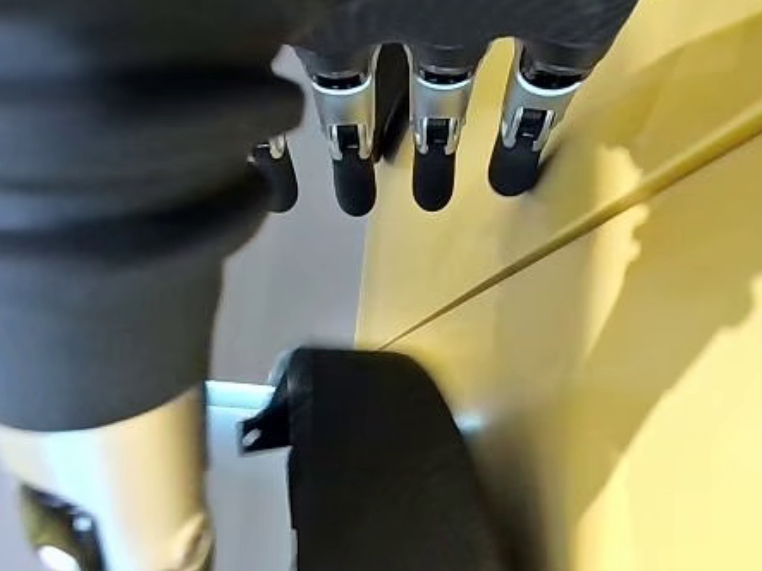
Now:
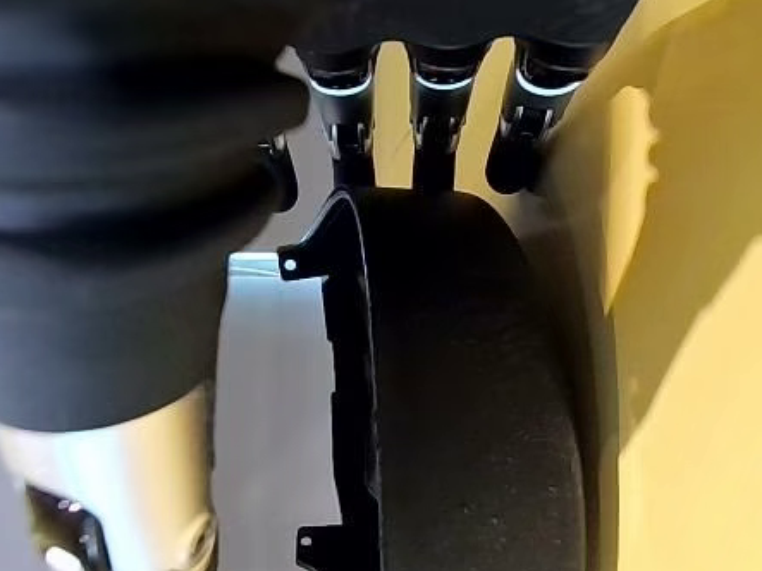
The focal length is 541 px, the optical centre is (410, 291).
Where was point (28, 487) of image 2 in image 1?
on the gripper
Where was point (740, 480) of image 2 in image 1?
out of view
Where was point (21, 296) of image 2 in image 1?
on the gripper
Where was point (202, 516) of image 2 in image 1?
on the gripper
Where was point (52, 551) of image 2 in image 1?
on the gripper
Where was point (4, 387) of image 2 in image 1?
on the gripper
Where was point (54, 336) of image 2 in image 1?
on the gripper
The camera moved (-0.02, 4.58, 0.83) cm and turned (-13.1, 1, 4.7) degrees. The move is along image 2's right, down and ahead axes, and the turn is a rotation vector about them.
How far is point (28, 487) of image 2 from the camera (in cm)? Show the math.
Match in image 1: it moves with the camera, so can't triangulate
Estimated depth ≈ 8.6 cm
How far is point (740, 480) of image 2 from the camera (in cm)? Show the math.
Match in image 1: out of view, so can't triangulate
Estimated depth ≈ 11.0 cm
